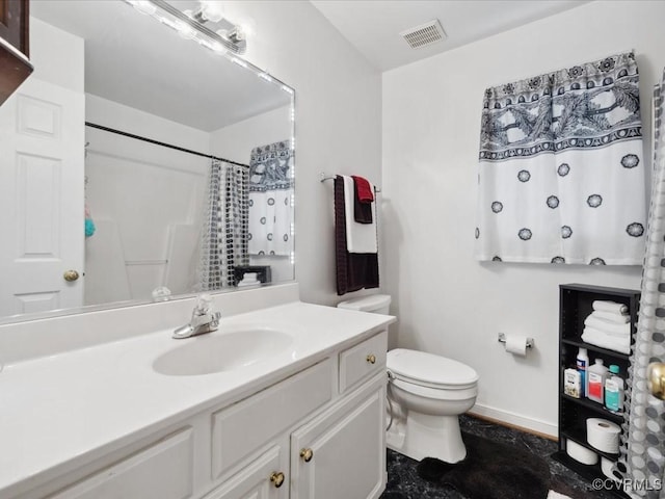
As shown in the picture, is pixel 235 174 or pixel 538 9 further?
pixel 538 9

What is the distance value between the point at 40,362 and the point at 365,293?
1650mm

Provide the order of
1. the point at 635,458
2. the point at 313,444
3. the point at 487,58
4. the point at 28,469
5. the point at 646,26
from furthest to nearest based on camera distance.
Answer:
1. the point at 487,58
2. the point at 646,26
3. the point at 635,458
4. the point at 313,444
5. the point at 28,469

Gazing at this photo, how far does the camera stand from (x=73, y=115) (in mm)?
885

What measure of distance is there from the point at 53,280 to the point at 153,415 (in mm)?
595

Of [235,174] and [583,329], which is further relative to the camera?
[583,329]

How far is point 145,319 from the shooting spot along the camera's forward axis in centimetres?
100

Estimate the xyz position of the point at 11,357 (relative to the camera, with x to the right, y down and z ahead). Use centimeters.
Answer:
(-76, 25, 75)

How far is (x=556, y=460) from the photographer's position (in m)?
1.56

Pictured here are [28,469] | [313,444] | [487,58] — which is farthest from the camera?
[487,58]

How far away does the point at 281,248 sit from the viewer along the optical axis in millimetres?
1541

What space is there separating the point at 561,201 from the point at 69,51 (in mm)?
2140

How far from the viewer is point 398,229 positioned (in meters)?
2.32

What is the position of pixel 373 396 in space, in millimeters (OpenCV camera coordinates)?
(152, 543, 1175)

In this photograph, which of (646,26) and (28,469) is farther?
(646,26)

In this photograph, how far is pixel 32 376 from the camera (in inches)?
26.9

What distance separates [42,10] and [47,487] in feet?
3.60

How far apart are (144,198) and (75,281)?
323 mm

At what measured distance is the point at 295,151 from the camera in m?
1.60

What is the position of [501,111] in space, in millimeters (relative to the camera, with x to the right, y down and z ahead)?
(1002, -817, 1886)

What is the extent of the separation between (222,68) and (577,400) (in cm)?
222

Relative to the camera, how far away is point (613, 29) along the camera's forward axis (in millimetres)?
1623

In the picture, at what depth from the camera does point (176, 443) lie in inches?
21.8
